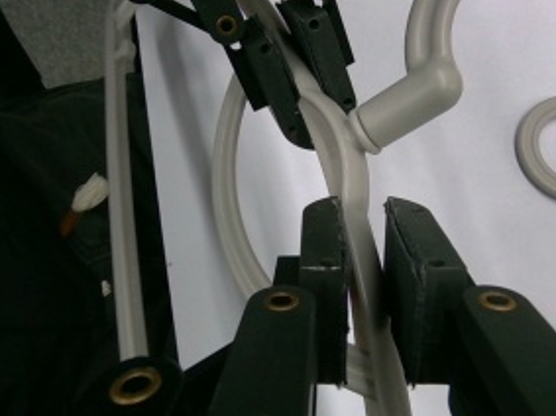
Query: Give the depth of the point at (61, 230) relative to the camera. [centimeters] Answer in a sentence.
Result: The camera is 35.7 cm from the point at (61, 230).
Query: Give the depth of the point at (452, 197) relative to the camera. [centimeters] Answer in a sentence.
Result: The camera is 21.7 cm from the point at (452, 197).
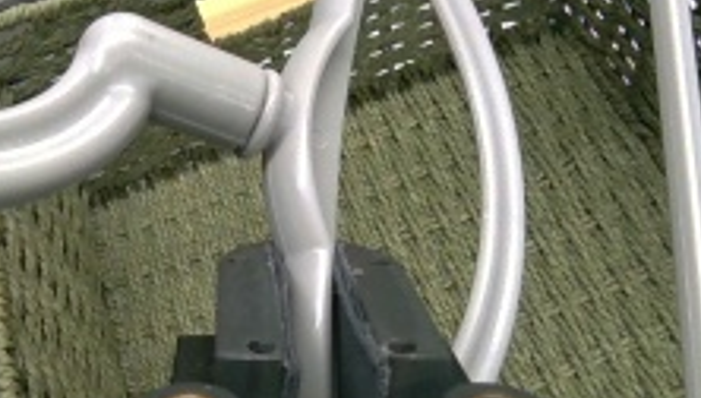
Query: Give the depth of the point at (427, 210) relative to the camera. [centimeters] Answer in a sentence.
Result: The camera is 31.2 cm from the point at (427, 210).
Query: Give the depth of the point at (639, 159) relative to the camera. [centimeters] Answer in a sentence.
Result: The camera is 31.7 cm from the point at (639, 159).
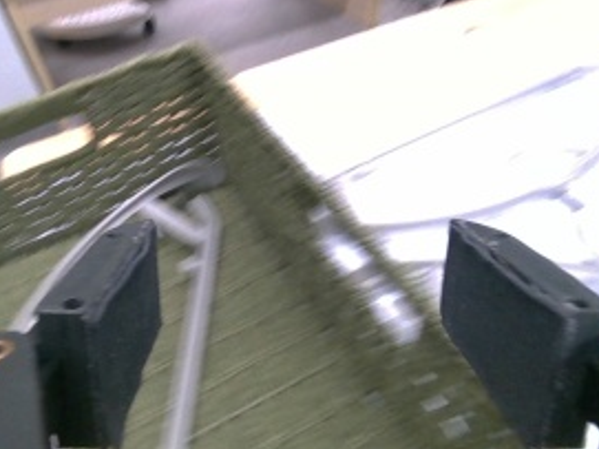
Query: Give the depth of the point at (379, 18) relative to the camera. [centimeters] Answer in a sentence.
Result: The camera is 176.8 cm from the point at (379, 18).
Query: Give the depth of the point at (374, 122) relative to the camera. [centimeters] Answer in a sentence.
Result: The camera is 44.2 cm from the point at (374, 122).
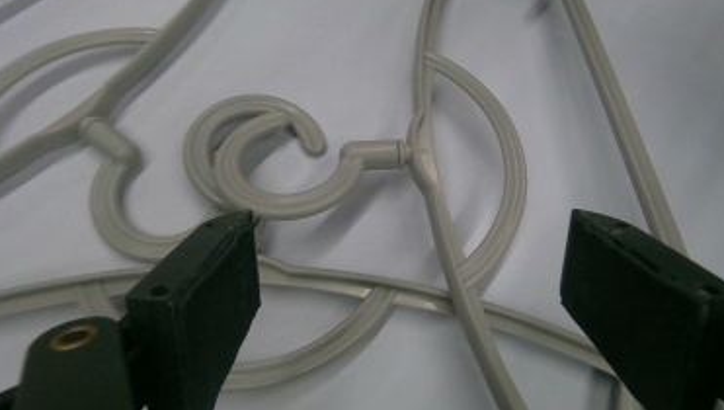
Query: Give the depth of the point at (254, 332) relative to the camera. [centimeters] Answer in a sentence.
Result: The camera is 17.1 cm from the point at (254, 332).
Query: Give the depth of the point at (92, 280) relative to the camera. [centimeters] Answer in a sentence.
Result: The camera is 17.1 cm from the point at (92, 280).
